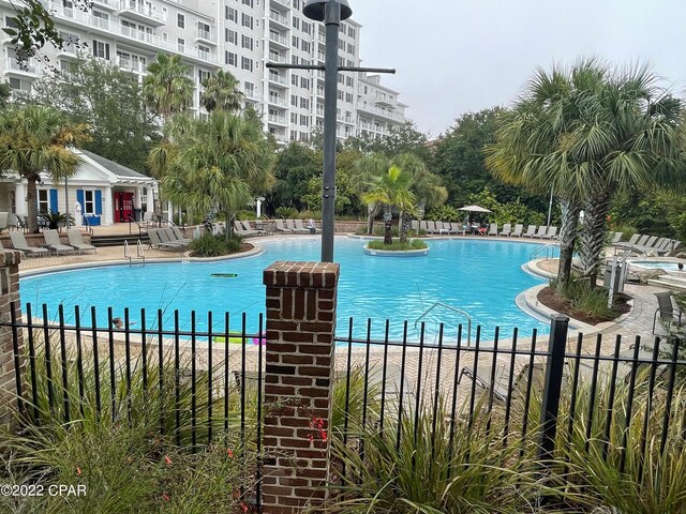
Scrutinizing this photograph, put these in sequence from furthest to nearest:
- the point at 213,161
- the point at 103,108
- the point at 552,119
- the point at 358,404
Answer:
the point at 103,108 → the point at 213,161 → the point at 552,119 → the point at 358,404

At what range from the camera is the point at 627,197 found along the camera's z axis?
11.6 meters

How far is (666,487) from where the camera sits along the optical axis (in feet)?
9.09

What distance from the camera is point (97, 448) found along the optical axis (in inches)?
91.0

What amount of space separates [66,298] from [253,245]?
1051cm

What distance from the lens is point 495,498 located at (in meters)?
2.83

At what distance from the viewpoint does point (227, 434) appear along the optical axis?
2672 mm

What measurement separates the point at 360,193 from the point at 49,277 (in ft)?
61.0

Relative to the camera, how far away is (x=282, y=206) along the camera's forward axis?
3709 cm

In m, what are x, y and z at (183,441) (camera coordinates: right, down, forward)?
(-1.12, 1.30, 3.26)

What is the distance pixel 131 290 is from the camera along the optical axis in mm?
13859

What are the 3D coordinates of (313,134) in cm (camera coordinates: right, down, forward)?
(-336, -1398, 5278)

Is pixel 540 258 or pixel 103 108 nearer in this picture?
pixel 540 258

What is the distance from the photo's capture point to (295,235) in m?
29.5

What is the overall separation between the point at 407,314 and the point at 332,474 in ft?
31.0

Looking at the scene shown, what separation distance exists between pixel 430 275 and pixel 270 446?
15738 millimetres

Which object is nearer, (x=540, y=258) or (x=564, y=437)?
(x=564, y=437)

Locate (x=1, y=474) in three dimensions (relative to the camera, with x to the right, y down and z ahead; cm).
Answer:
(-224, 143, 304)

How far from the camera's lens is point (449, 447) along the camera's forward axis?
9.52 ft

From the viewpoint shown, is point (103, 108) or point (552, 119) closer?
point (552, 119)

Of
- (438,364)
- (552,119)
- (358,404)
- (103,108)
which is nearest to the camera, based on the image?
(438,364)

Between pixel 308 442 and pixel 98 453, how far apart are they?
123 centimetres

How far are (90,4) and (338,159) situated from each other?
34.4 metres
